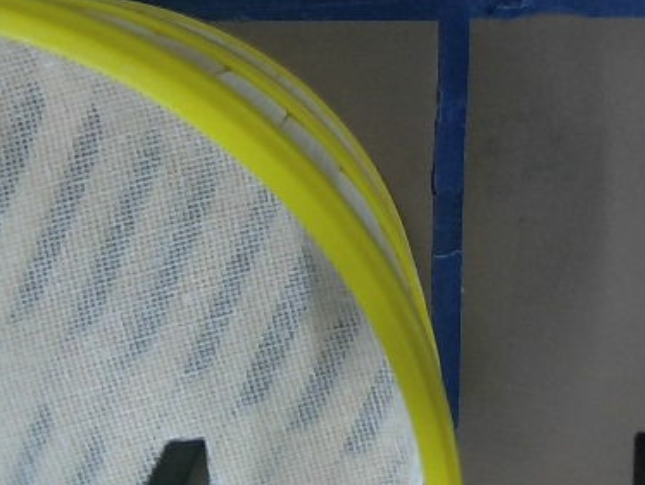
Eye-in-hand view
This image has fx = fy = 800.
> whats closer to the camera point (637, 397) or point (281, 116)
point (281, 116)
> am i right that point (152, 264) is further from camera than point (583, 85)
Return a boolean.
false
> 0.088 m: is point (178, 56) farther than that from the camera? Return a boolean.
true
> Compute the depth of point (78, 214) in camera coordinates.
roughly 0.184 m
